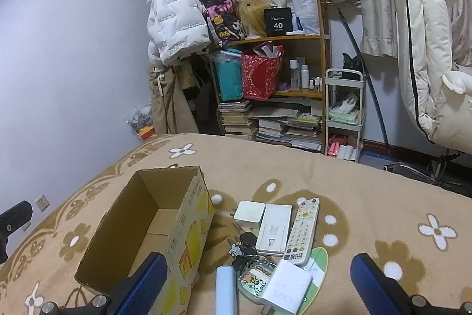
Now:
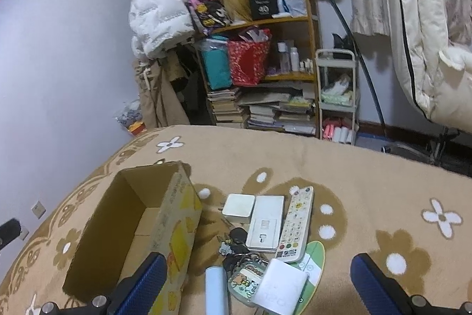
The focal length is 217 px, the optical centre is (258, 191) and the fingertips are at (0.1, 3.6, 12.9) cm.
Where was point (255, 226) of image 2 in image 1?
[264, 232]
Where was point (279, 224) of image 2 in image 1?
[287, 230]
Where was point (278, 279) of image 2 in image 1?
[286, 278]
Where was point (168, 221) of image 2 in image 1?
[185, 220]
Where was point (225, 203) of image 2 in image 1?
[237, 208]
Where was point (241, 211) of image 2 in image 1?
[252, 217]
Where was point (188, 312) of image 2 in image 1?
[197, 308]
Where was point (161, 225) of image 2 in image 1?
[180, 224]
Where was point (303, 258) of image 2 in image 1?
[308, 262]
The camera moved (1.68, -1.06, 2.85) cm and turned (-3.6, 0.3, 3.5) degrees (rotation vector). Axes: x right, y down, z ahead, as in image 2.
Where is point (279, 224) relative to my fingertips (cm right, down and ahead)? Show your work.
Match in image 1: (287, 230)
Lens distortion: too large to triangulate
Depth ≈ 32.9 cm
Right of the camera ≈ 3.3 cm
Down from the camera ≈ 4.9 cm
From the fingertips = (right, down, depth) - fingertips = (3.3, 4.9, 32.9) - (0.1, 3.6, 12.9) = (3.2, 1.3, 20.0) cm
Would the fingertips close on that exact spot? no
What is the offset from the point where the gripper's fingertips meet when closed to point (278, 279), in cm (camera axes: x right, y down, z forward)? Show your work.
Match in image 1: (286, 278)
Lens distortion: small
Without the rotation = (286, 278) rotated by (3.6, -0.3, -3.5) degrees = (289, 261)
Parallax in y = 261 - 279 = -18 px
Pixels from centre = 261 - 191 = 70 px
Depth = (focal length · move down - pixels from centre · move ahead) / parallax = (217 · (-1.06) - 70 · 2.85) / (-18) = (-230.02 - 199.5) / (-18) = -429.52 / (-18) = 23.9 cm
Right of the camera ≈ 2.4 cm
Down from the camera ≈ 10.2 cm
From the fingertips = (right, down, depth) - fingertips = (2.4, 10.2, 23.9) - (0.1, 3.6, 12.9) = (2.3, 6.6, 11.0) cm
Would the fingertips close on that exact spot? no
